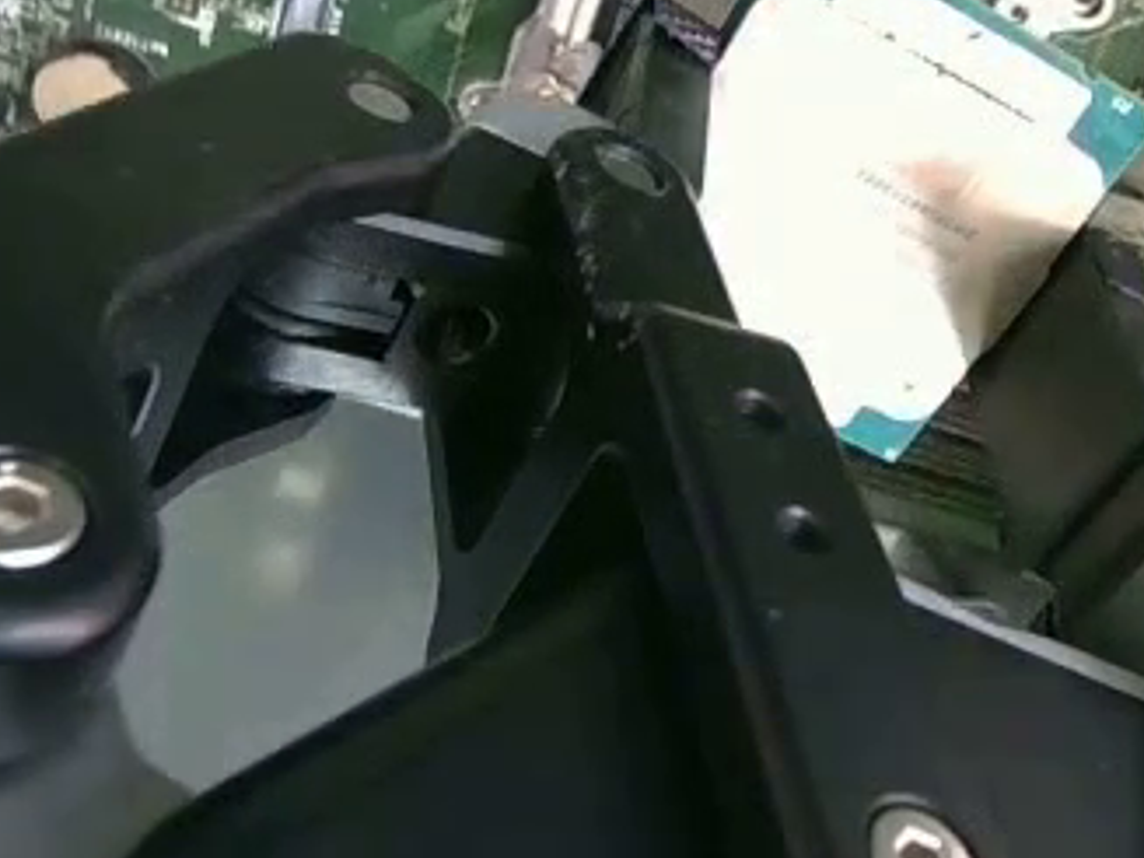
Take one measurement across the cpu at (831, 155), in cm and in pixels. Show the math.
Actual span ≈ 4.2 cm
Edges: (710, 69), (1029, 297)
Span in the image = sqrt((1029 - 710)^2 + (297 - 69)^2) = 392 px
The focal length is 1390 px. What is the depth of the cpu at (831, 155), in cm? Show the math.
Depth = focal length * actual span / span in the image = 1390 * 4.2 / 392 = 14.9 cm
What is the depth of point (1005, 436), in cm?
15.0
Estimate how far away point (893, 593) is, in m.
0.081
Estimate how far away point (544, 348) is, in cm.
10.6
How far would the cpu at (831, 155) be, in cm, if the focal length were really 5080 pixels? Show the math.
Depth = focal length * actual span / span in the image = 5080 * 4.2 / 392 = 54.4 cm
